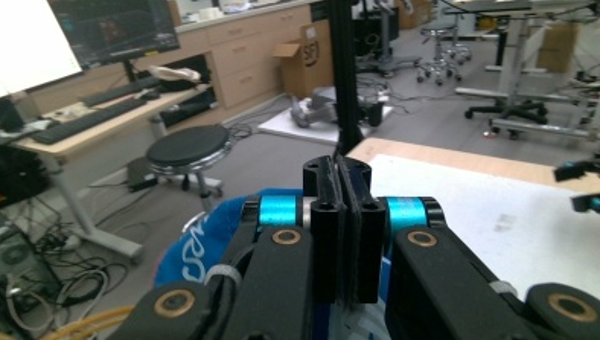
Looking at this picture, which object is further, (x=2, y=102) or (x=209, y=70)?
(x=209, y=70)

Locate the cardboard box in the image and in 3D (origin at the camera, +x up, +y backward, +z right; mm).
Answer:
[299, 58], at (995, -2957, -7)

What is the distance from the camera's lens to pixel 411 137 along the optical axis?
87.35 inches

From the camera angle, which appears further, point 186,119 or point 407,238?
point 186,119

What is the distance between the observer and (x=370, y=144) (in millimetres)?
889

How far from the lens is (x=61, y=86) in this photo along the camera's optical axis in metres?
1.931

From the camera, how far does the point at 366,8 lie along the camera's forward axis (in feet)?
11.730

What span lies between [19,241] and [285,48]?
2.421 meters

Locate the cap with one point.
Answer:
(195,250)

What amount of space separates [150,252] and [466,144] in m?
1.896

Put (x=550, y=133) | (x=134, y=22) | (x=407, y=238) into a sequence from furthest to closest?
(x=550, y=133)
(x=134, y=22)
(x=407, y=238)

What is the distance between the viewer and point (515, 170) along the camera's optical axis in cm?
68.2

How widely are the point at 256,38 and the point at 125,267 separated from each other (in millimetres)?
2289

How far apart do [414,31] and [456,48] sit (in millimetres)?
1542

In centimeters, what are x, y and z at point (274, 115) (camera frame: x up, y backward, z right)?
(48.4, -292.4, -22.2)

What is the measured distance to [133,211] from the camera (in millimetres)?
1899

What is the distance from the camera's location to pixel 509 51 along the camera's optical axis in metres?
2.376

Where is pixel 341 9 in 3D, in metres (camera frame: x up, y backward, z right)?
(0.655, -1.347, 0.171)

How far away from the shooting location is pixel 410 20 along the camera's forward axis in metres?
4.937
